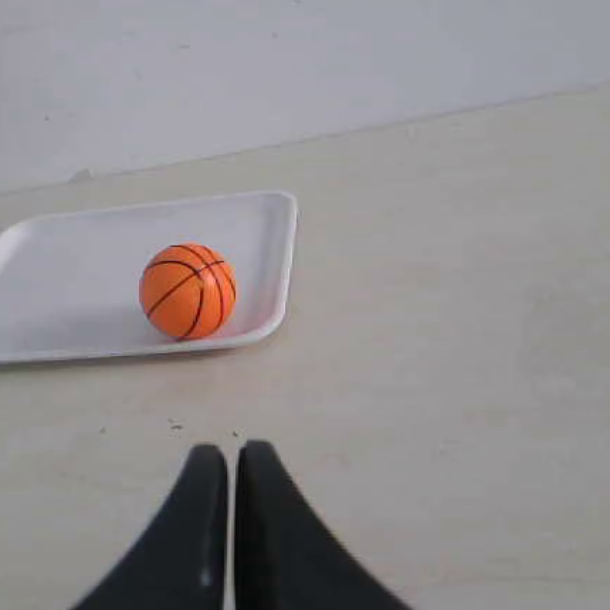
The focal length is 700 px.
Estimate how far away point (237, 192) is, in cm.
61.1
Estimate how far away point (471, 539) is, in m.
0.297
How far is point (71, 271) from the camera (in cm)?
55.1
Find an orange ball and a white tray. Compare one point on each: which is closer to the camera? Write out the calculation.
Orange ball: at (187, 291), depth ~ 41.3 cm
White tray: at (51, 278), depth ~ 54.9 cm
Compare the depths: 41.3 < 54.9
Closer to the camera: orange ball
